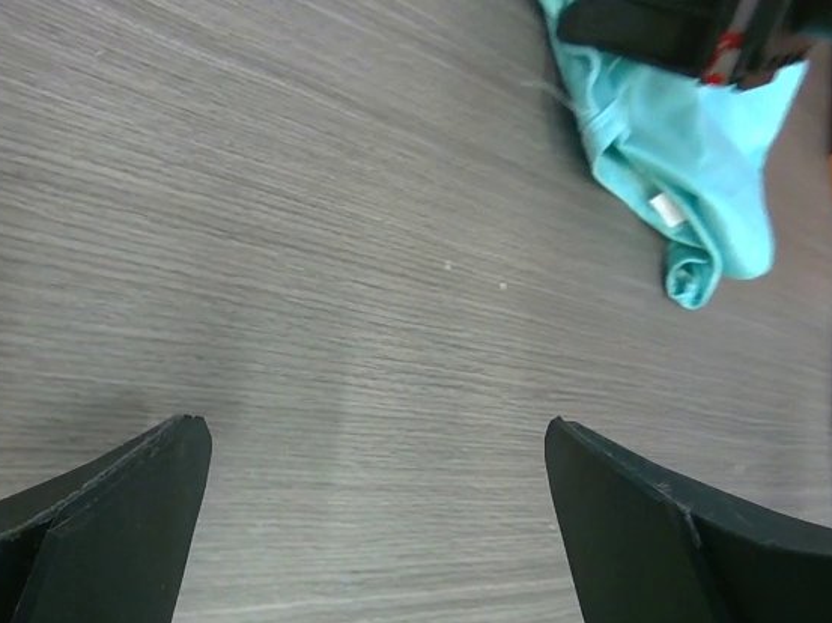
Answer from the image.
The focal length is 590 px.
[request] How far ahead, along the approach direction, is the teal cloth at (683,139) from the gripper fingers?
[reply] about 20.1 cm
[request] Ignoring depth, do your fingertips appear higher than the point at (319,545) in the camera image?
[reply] yes
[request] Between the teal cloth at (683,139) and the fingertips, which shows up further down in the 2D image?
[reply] the fingertips
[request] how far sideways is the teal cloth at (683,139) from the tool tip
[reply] 15.8 cm to the right
